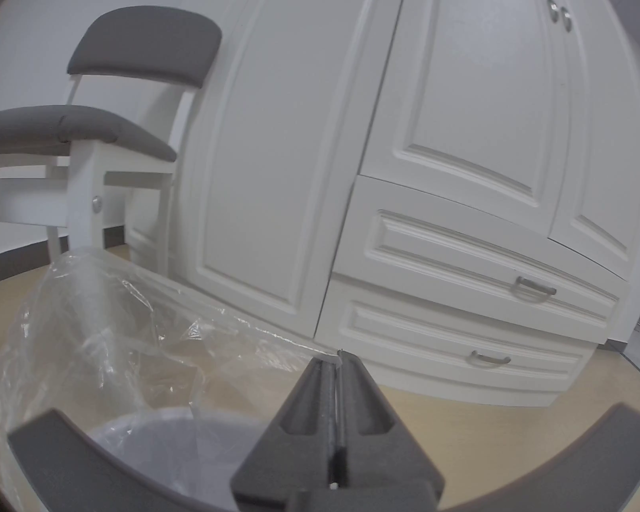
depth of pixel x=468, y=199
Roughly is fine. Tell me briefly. It's 29 centimeters away.
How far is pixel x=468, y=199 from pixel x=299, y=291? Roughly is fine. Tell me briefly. Close to 37 centimeters.
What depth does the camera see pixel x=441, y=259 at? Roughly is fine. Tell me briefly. Depth: 32 centimeters.
